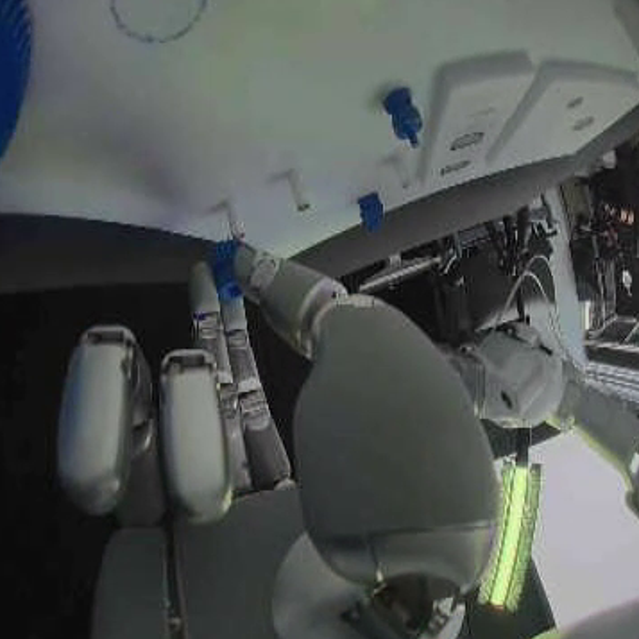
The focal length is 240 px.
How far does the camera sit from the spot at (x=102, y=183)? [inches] It's 2.7 inches away.
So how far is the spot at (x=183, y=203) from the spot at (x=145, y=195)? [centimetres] I get 2.2 centimetres.
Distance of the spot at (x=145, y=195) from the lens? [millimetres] About 92 millimetres.
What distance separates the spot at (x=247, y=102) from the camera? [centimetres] Around 7.6 centimetres.
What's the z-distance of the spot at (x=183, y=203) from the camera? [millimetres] It's about 113 millimetres away.
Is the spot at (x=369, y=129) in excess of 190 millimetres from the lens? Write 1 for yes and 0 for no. 0
